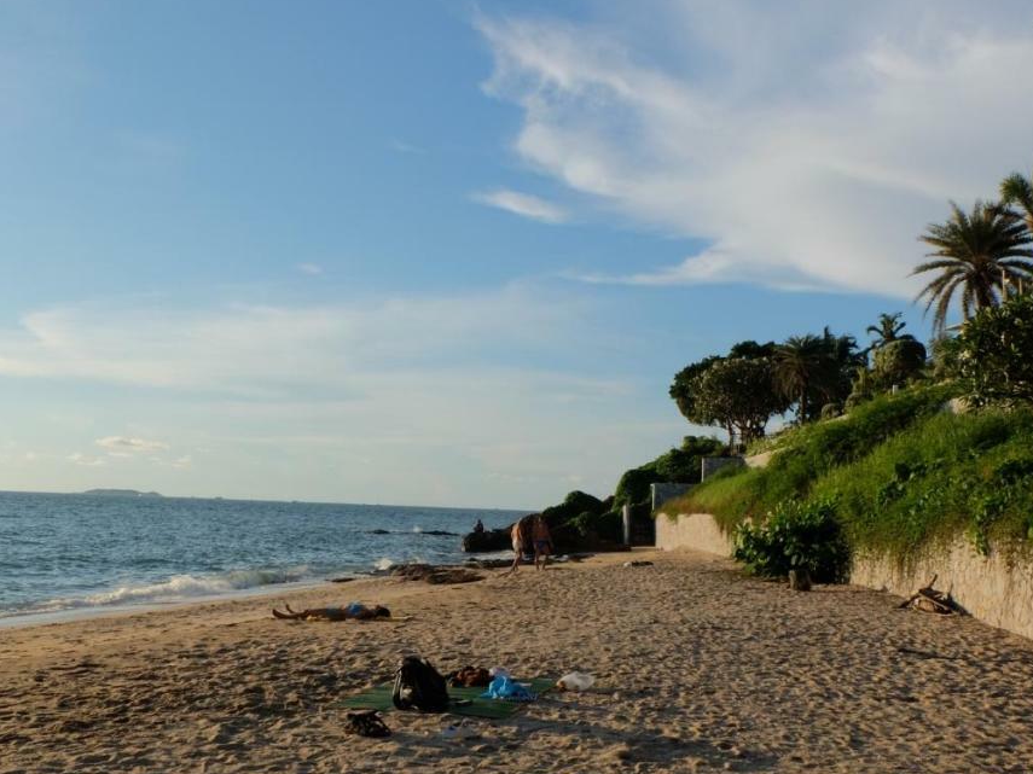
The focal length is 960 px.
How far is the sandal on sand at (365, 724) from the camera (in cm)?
789.5
